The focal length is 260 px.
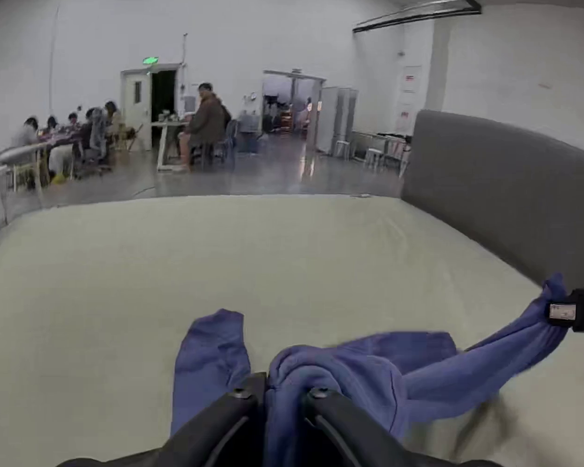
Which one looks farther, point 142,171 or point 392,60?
point 392,60

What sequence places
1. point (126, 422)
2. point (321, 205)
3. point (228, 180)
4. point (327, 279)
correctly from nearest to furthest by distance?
point (126, 422) → point (327, 279) → point (321, 205) → point (228, 180)

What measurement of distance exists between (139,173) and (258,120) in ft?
11.492

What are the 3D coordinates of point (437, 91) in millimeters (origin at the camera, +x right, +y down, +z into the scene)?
(4236, -4227, 6368)

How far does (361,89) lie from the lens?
23.212 ft

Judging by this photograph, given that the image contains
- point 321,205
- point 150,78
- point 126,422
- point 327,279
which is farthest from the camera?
point 150,78

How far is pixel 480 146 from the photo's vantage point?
896 millimetres

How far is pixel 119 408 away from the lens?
25.8 cm

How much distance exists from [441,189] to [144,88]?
6.725 m

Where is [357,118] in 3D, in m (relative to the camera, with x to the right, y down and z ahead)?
(1.969, -3.465, 7.435)

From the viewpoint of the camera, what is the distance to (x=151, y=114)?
18.117ft

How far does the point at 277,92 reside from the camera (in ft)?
21.946

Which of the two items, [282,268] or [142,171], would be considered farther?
[142,171]

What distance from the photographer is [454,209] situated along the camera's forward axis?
106.1cm

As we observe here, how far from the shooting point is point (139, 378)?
311mm

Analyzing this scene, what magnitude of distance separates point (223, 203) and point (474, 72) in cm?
803.3

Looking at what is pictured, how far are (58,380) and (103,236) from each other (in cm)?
54.5

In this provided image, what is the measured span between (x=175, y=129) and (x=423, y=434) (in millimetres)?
4438

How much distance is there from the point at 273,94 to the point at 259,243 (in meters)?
7.109

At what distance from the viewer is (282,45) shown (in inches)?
231.04

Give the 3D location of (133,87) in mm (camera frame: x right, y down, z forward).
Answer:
(-3727, -3638, 5057)

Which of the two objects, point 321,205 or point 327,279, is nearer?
point 327,279

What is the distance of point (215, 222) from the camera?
34.33 inches
